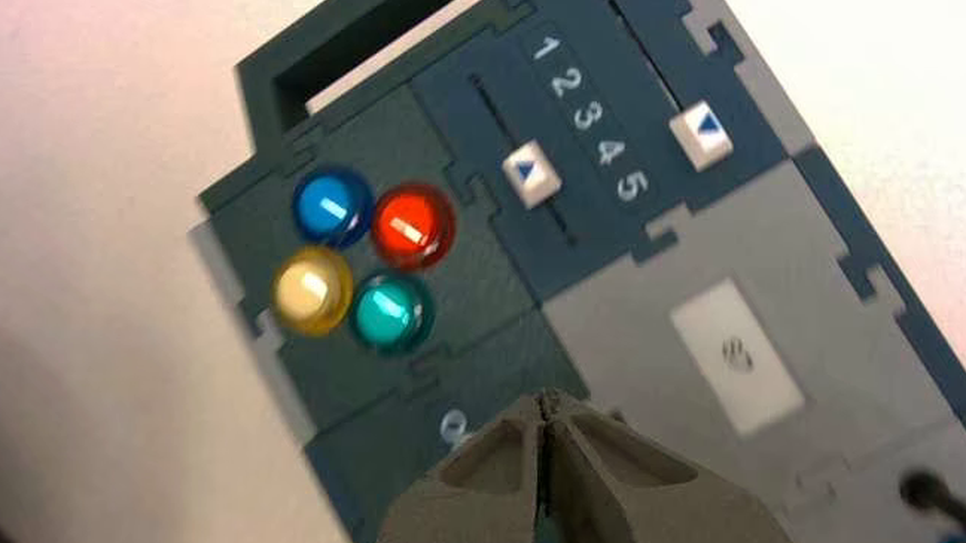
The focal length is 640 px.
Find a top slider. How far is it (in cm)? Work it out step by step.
Pixel: (701, 134)
Endpoints: (685, 110), (717, 162)
Apparent span = √((717 - 685)² + (162 - 110)²) = 61 px
Actual span ≈ 2.0 cm
Depth = focal length · actual span / apparent span = 640 · 2.0 / 61 = 21.0 cm
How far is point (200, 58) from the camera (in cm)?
35.9
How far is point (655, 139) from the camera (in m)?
0.223
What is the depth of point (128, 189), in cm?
36.7
